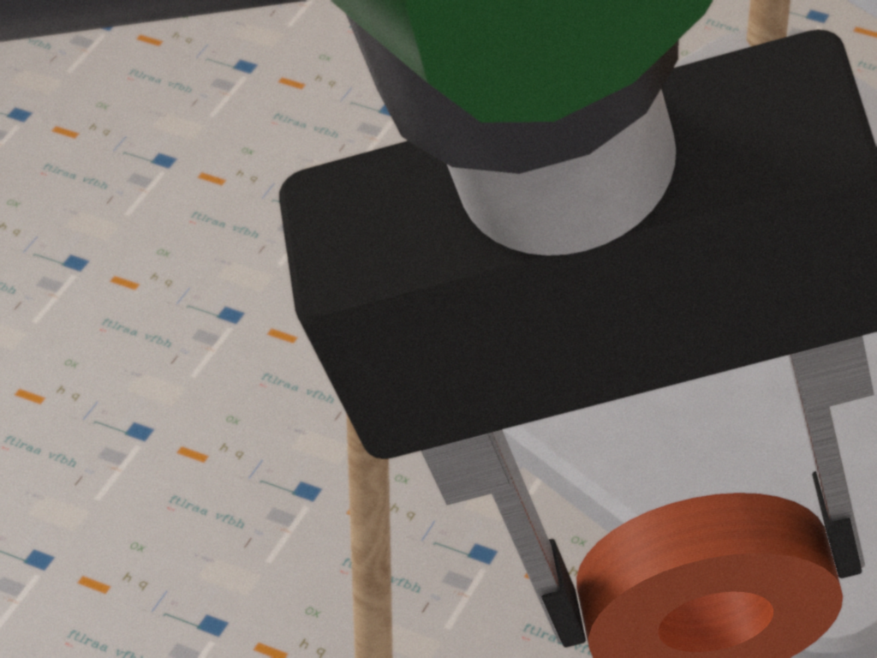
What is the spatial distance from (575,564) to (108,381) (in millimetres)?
446

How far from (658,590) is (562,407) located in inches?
4.58

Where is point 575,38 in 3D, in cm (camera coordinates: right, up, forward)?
(2.4, 5.1, 46.9)

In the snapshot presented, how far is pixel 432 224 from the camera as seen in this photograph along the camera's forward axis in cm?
57.3

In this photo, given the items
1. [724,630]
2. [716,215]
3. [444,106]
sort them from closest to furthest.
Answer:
[444,106], [716,215], [724,630]

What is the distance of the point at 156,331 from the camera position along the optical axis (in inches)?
91.80

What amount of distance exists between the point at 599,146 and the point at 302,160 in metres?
1.99

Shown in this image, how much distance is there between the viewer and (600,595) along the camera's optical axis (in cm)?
71.2

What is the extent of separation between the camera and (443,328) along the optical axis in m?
0.57

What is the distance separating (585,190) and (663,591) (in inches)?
7.68

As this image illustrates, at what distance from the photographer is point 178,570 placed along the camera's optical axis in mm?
2130

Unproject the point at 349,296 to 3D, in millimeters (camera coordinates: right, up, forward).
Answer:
(-19, 7, 568)

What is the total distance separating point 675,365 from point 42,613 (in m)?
1.56

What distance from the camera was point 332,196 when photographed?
584 millimetres

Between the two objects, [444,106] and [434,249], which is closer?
[444,106]

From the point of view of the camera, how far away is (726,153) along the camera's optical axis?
565 millimetres

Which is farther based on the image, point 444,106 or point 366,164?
point 366,164

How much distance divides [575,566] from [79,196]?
25.03 inches

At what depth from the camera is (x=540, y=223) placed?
54.8cm

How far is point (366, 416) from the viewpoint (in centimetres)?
59.7

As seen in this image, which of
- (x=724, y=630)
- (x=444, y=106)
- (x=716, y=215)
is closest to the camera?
(x=444, y=106)

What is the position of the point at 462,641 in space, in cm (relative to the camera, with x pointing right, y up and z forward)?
(1.8, -24.4, 207.6)
